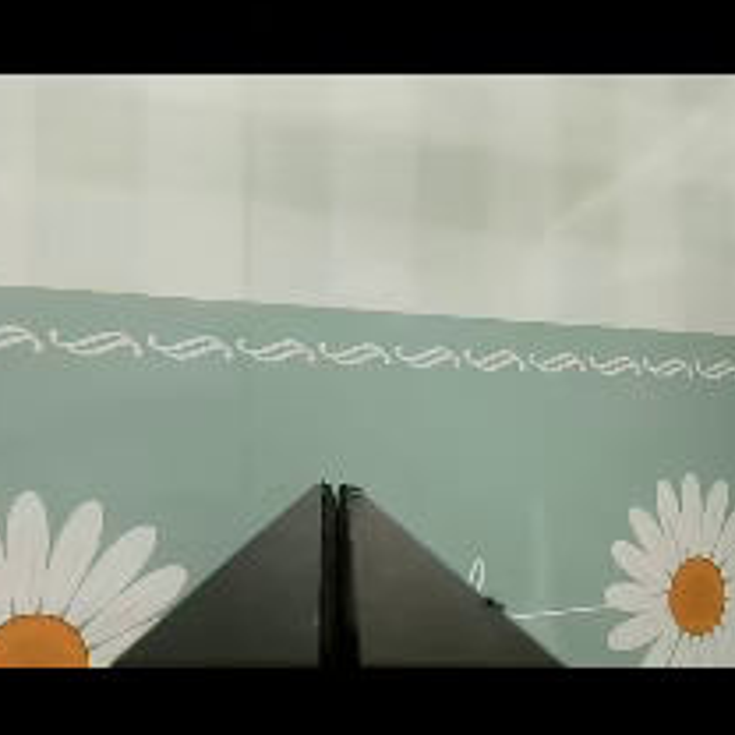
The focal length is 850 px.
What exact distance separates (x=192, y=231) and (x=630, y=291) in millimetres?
219

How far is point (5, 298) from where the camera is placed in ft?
0.94

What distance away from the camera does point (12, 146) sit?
0.29 metres

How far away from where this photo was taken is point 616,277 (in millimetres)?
415

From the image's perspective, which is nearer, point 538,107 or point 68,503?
point 68,503

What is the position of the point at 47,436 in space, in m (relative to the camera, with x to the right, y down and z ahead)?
(-0.110, 0.024, 0.290)

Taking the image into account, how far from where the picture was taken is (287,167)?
0.34m

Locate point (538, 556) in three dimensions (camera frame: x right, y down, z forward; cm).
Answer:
(7.7, 8.5, 38.1)

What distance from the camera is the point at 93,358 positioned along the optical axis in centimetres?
29.9

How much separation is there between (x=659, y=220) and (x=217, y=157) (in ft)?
0.75

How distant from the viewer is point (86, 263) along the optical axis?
0.30m

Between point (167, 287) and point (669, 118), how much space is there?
0.28 metres

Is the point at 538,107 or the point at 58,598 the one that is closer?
the point at 58,598

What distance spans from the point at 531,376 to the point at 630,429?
6.3 cm

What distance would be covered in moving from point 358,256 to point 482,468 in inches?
4.21

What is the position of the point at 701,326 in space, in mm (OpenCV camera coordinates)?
(171, -21, 440)

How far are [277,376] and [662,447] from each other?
0.20m

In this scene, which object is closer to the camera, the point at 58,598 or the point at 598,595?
the point at 58,598

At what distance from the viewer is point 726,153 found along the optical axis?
453mm

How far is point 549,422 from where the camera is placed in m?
0.39

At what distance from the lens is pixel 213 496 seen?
31.5cm
